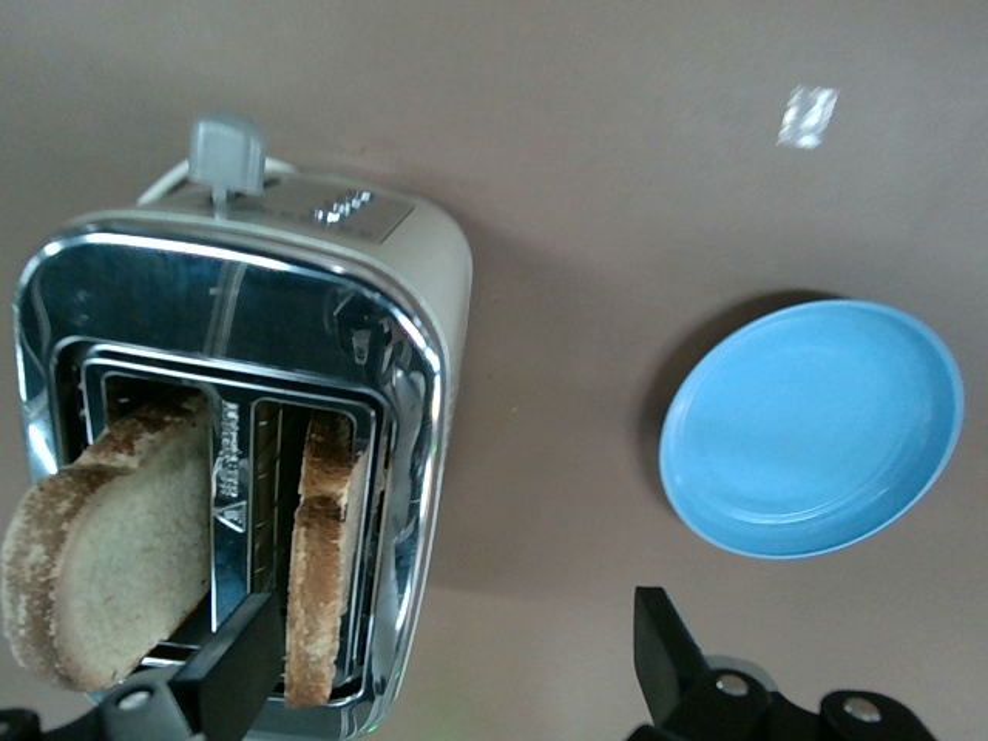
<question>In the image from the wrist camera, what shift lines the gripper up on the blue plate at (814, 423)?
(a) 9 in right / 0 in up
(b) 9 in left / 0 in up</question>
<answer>(a)</answer>
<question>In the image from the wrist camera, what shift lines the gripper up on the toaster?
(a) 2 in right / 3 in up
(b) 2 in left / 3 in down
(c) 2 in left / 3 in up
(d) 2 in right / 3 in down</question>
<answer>(c)</answer>
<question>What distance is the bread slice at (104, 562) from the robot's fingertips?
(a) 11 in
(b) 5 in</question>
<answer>(b)</answer>
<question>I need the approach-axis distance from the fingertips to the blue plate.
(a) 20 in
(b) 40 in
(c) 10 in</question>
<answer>(c)</answer>
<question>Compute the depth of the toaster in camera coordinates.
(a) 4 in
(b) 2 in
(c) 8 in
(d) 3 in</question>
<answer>(c)</answer>
